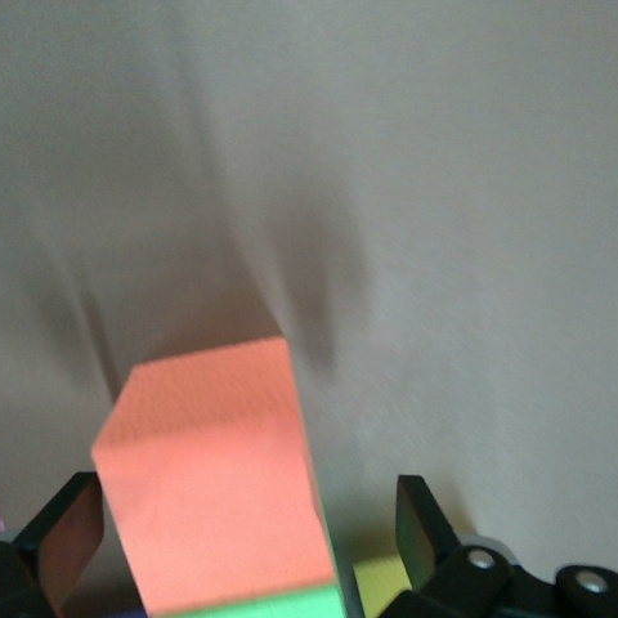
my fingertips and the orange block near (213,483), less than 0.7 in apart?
Nope.
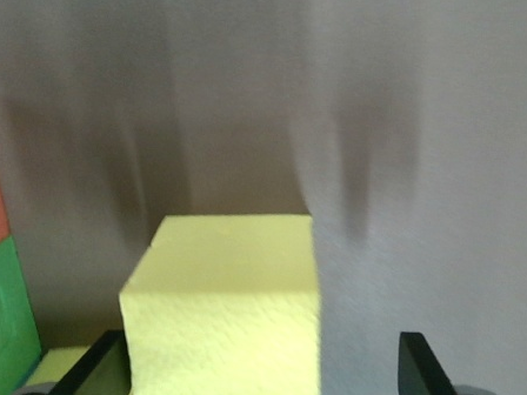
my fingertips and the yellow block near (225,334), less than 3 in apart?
Yep.
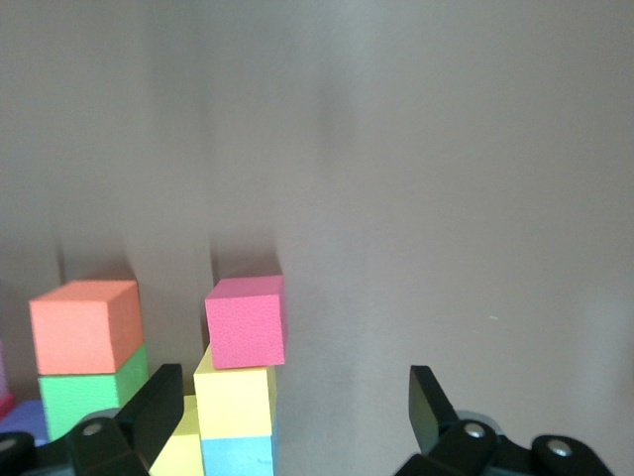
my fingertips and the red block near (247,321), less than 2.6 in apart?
Nope.
